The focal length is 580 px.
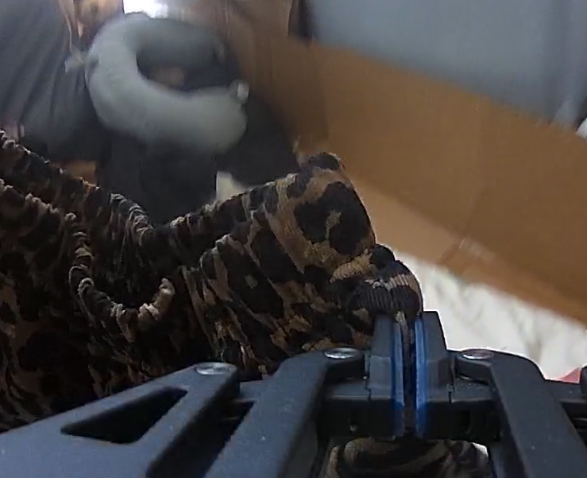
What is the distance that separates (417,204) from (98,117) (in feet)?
1.678

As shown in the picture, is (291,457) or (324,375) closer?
(291,457)

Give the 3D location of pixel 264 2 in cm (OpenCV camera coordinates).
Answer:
(-5.6, -36.9, 88.0)

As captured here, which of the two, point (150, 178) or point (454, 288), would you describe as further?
point (150, 178)

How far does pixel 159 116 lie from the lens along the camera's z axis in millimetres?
846

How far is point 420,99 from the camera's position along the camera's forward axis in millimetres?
757

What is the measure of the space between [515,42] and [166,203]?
0.514 metres

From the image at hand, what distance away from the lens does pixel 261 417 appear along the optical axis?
0.070 m

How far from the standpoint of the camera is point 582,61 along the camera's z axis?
635 mm

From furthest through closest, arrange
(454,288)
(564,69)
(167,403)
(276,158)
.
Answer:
1. (276,158)
2. (454,288)
3. (564,69)
4. (167,403)

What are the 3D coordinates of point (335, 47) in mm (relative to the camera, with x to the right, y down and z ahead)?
(58, -285, 847)

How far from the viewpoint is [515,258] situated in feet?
2.451

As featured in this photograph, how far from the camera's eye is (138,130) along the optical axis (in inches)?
33.37

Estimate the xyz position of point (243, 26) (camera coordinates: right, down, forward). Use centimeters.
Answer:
(-9.3, -35.3, 94.7)

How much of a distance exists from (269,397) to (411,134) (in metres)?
0.769

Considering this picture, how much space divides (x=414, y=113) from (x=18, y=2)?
0.635m

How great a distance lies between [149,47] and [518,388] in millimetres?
967

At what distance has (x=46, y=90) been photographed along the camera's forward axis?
2.839 feet

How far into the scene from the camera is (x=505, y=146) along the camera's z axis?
669 millimetres

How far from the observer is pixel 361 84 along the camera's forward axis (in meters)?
0.835

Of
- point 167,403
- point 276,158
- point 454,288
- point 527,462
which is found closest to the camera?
point 527,462

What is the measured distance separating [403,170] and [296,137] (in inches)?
9.90
